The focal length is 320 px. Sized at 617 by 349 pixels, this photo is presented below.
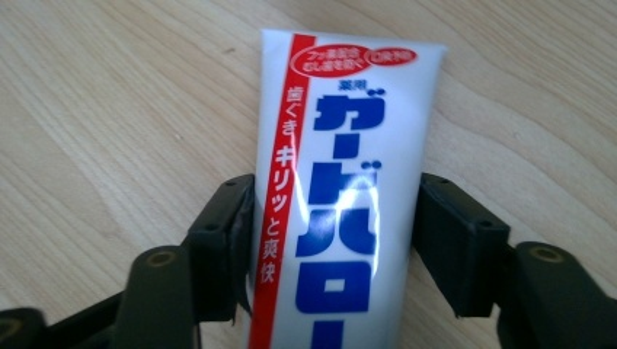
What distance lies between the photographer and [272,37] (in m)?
0.09

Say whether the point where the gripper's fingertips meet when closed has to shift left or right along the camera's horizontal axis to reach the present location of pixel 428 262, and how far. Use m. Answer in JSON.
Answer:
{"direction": "right", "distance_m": 0.023}

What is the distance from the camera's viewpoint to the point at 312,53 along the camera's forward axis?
0.09 m

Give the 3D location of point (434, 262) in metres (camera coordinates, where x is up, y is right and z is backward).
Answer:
(-0.023, 0.033, -0.081)

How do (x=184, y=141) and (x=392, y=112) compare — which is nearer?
(x=392, y=112)

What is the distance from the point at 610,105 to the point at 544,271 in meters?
0.10

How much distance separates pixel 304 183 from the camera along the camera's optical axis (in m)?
0.08

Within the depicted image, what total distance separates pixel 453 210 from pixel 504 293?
0.065 feet

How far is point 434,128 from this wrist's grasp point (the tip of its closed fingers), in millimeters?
45

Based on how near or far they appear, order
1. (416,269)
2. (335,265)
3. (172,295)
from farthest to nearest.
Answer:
(416,269)
(335,265)
(172,295)

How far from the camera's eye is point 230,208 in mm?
75

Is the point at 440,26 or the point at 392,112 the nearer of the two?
the point at 392,112

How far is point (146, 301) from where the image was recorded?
0.05 metres

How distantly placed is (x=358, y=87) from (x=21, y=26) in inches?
5.05

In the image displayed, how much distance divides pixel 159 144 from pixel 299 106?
0.06 metres

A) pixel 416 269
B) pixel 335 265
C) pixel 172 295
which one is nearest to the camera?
pixel 172 295

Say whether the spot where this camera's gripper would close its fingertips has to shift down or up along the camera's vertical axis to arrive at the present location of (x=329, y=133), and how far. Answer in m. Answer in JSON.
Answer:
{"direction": "up", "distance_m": 0.019}

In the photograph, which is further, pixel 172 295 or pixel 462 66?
pixel 462 66

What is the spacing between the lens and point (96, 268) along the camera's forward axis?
108 mm

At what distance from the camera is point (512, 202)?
111mm

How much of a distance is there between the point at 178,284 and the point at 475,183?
0.10m

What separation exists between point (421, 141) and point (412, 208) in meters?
0.02

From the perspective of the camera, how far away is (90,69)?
0.12m

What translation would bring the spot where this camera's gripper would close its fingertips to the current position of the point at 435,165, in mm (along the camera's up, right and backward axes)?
(12, 37, 0)

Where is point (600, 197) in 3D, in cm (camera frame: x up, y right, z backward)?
(-0.8, 10.4, -11.2)

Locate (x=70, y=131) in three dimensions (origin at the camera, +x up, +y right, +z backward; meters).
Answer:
(0.016, -0.085, -0.113)

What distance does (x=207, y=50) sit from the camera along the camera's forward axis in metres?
0.12
